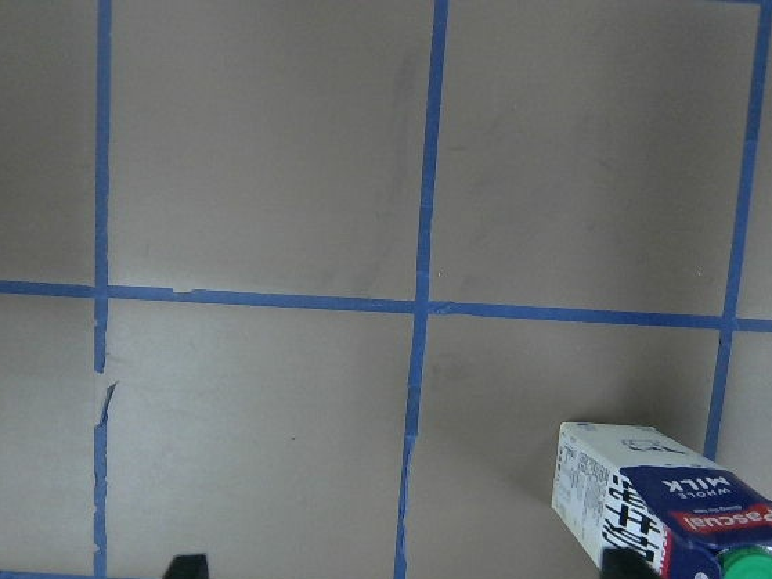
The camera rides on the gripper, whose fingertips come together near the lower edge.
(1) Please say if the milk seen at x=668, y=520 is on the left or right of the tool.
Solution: right
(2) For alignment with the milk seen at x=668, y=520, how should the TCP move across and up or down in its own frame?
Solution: 6.2 in right; 2.5 in down
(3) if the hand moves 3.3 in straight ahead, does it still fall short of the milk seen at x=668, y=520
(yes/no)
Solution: yes
